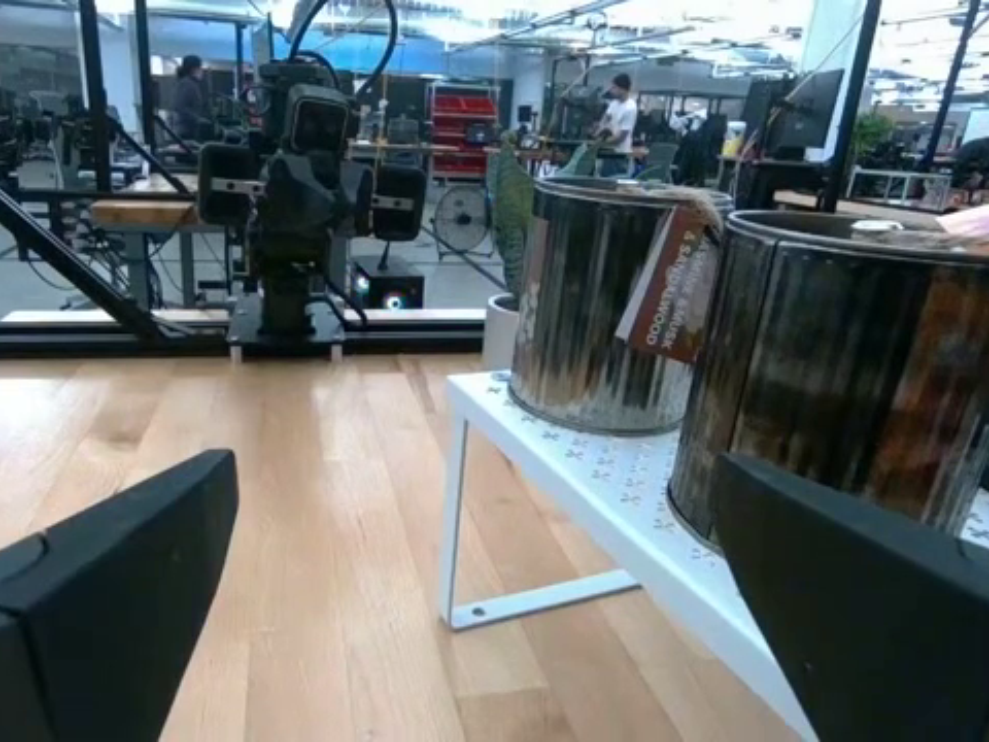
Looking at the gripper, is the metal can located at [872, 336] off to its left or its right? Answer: right
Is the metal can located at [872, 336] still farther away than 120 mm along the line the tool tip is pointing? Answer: no
